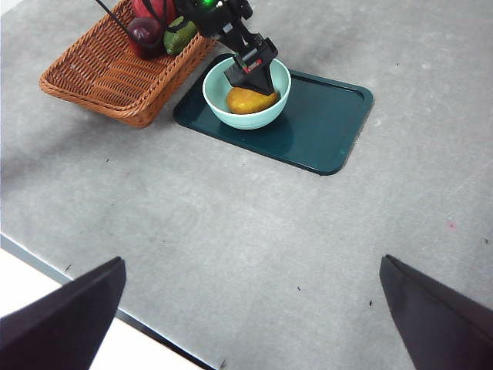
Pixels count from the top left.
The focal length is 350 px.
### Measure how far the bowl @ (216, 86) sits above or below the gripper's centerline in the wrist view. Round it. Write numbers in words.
Up: one inch

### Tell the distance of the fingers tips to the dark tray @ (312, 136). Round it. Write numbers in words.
Fifteen inches

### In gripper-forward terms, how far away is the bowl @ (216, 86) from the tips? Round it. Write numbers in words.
Sixteen inches

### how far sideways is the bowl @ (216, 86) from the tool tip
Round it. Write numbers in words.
Left: two inches

